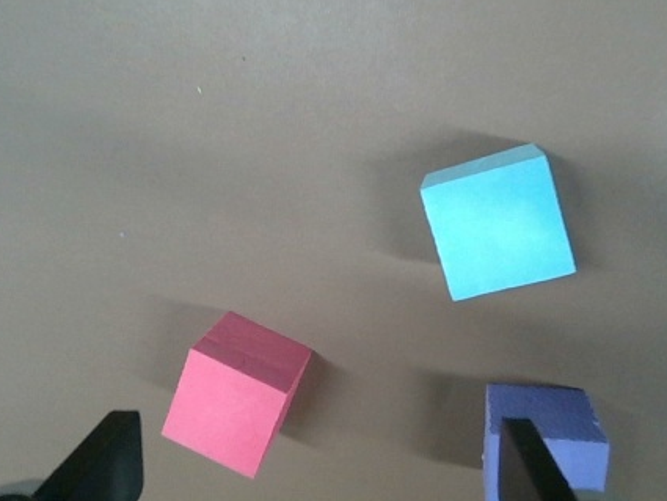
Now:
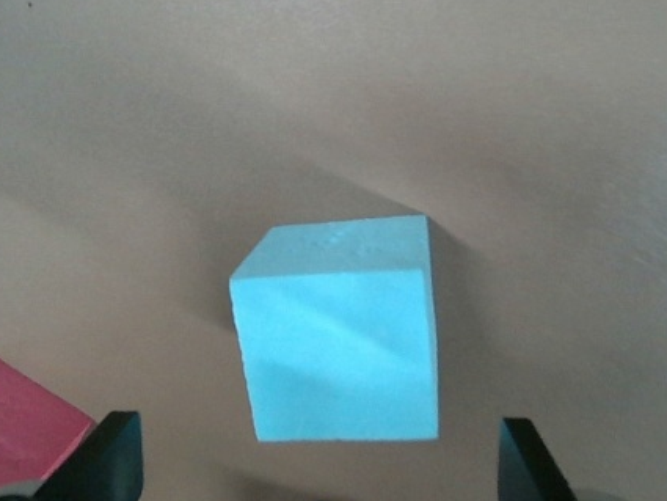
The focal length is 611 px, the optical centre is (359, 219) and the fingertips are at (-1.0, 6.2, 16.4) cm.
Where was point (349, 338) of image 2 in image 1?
[503, 212]
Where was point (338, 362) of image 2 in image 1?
[499, 229]
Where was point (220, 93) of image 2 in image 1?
[378, 89]
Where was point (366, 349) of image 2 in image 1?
[516, 217]
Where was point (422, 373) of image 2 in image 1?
[557, 226]
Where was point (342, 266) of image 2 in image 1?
[490, 166]
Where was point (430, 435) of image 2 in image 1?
[571, 272]
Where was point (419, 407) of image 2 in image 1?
[560, 252]
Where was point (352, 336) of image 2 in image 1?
[505, 210]
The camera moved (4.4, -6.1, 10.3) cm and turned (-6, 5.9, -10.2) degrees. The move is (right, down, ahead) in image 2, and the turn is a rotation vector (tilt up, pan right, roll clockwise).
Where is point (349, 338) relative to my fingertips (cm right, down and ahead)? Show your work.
Match in image 1: (503, 212)
Lens distortion: small
Corrected for the turn = (503, 212) rotated by (6, -5.9, 10.2) degrees = (443, 169)
Shift in y = 169 - 338 = -169 px
Pixels from centre = 169 - 219 = -50 px
Depth = (focal length * move down - pixels from centre * move ahead) / shift = (611 * (-6.1) - (-50) * 10.3) / (-169) = (-3727.1 - (-515)) / (-169) = -3212.1 / (-169) = 19.0 cm
Right of the camera = (x - centre x) * depth / focal length = (349 - 359) * 19.0 / 611 = -0.3 cm
Down from the camera = (y - centre y) * depth / focal length = (338 - 219) * 19.0 / 611 = 3.7 cm
From the fingertips = (right, down, depth) - fingertips = (-0.3, 3.7, 19.0) - (-1.0, 6.2, 16.4) = (0.7, -2.5, 2.6) cm
Between the fingers? no
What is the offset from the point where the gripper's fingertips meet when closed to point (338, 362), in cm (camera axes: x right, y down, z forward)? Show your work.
Match in image 1: (499, 229)
Lens distortion: small
Corrected for the turn = (499, 229) rotated by (6, -5.9, 10.2) degrees = (436, 184)
Shift in y = 184 - 362 = -178 px
Pixels from centre = 184 - 219 = -35 px
Depth = (focal length * move down - pixels from centre * move ahead) / shift = (611 * (-6.1) - (-35) * 10.3) / (-178) = (-3727.1 - (-360.5)) / (-178) = -3366.6 / (-178) = 18.9 cm
Right of the camera = (x - centre x) * depth / focal length = (338 - 359) * 18.9 / 611 = -0.6 cm
Down from the camera = (y - centre y) * depth / focal length = (362 - 219) * 18.9 / 611 = 4.4 cm
From the fingertips = (right, down, depth) - fingertips = (-0.6, 4.4, 18.9) - (-1.0, 6.2, 16.4) = (0.4, -1.8, 2.5) cm
Between the fingers? no
